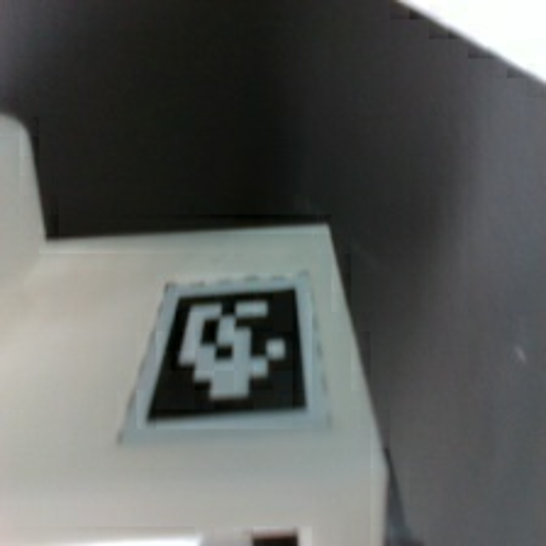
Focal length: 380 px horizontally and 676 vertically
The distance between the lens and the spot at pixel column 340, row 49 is 3.6 inches.
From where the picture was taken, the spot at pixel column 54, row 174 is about 3.8 inches away.
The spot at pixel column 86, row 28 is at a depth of 3.6 inches.
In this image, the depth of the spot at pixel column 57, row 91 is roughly 3.7 inches.
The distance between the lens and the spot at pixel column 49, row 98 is 3.7 inches.
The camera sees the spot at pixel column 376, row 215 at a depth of 3.9 inches.
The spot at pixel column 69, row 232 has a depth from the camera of 4.0 inches.
